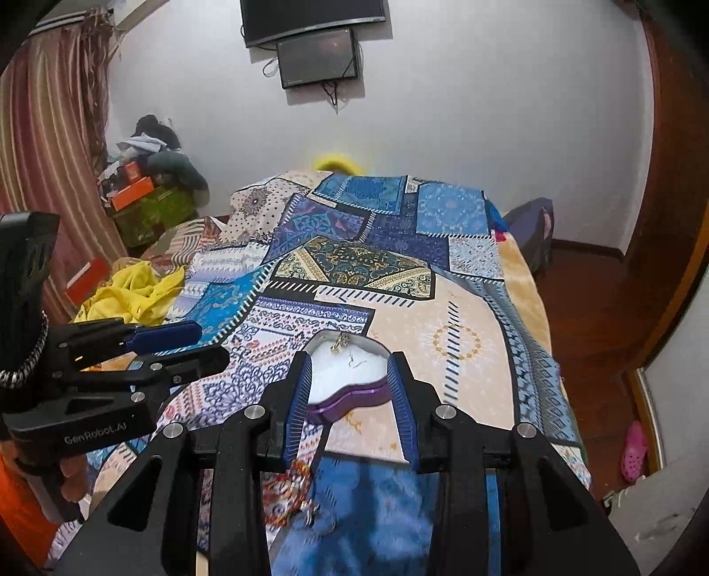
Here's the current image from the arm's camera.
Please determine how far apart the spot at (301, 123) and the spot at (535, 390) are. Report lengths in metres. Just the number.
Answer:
1.501
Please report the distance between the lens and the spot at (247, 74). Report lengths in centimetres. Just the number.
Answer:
106.9
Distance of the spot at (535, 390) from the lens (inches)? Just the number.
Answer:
8.3
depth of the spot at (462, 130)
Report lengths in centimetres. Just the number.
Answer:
111.2
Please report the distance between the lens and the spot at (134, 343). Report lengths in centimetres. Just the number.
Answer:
13.2
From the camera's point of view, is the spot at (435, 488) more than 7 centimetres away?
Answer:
Yep.
